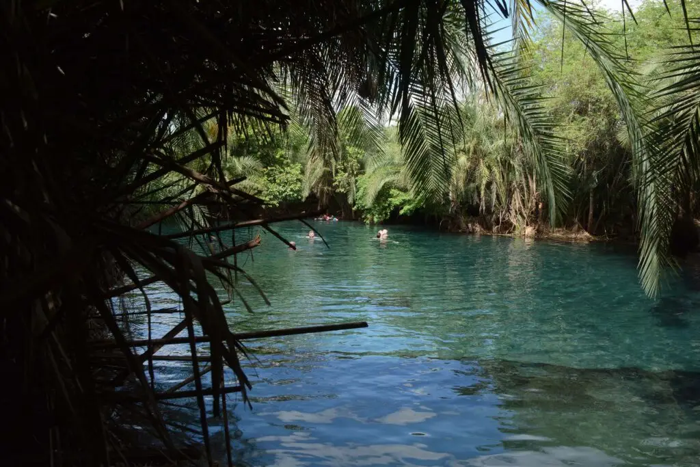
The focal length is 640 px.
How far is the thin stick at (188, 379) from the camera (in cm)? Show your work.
Edges: (168, 392), (210, 366)
Physical size ≈ 22.7 cm
Apparent size = √((210 - 168)² + (392 - 366)²) = 49 px
Distance from the camera = focal length · physical size / apparent size = 640 · 22.7 / 49 = 296.5 cm
